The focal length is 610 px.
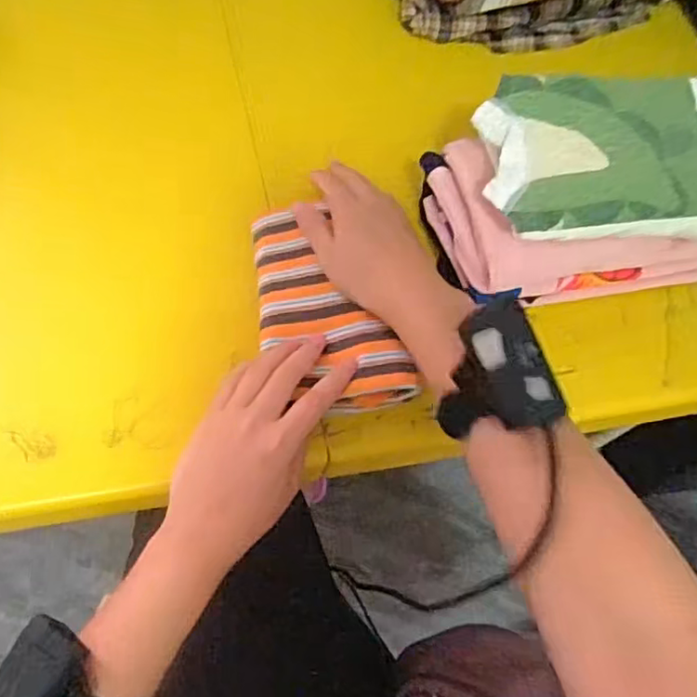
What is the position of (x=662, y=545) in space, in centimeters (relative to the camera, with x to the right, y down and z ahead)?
(14.8, 9.7, 32.3)

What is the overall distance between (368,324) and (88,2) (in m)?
0.448

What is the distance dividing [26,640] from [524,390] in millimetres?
284

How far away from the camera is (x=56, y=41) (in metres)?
0.544

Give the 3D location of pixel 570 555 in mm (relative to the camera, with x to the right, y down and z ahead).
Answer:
(106, 104, 322)

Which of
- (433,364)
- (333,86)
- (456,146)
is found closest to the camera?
(433,364)

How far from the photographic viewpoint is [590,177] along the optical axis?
17.07 inches

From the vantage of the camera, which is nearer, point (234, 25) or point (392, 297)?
point (392, 297)

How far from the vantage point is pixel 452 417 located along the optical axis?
0.387m

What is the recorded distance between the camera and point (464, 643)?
1.552ft

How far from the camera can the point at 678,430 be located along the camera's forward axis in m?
1.118

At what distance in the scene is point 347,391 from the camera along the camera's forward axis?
41.9 cm

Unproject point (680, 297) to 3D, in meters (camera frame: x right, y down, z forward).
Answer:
(0.255, -0.038, 0.535)

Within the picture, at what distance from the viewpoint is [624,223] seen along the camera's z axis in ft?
1.442

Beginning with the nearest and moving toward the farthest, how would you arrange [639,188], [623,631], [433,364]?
1. [623,631]
2. [433,364]
3. [639,188]

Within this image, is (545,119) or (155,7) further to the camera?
(155,7)

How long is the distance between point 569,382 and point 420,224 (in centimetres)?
17.0

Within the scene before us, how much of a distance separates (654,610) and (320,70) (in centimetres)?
52.4

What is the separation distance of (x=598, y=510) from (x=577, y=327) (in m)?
0.207

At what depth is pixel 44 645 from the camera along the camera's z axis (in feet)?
0.943

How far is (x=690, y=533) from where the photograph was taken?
3.772ft

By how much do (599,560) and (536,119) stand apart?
292 millimetres
